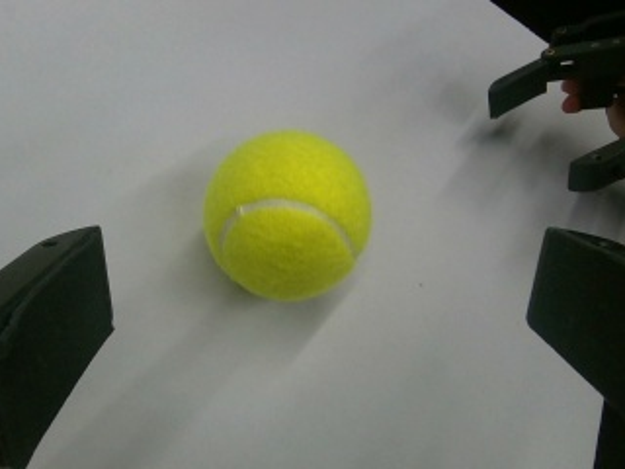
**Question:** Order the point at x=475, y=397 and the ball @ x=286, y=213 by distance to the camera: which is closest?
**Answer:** ball @ x=286, y=213

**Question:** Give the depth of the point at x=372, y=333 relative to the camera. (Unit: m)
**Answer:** 0.202

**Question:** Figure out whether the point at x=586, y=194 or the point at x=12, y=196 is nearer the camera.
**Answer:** point at x=12, y=196

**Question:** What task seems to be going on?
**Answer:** Picking up a tennis ball.

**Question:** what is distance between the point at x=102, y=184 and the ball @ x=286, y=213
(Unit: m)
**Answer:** 0.095

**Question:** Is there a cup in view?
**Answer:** No, there isn't.

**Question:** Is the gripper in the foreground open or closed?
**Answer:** It's open.

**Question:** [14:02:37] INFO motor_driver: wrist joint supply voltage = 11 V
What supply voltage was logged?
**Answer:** The logged wrist joint supply voltage was 11 V.

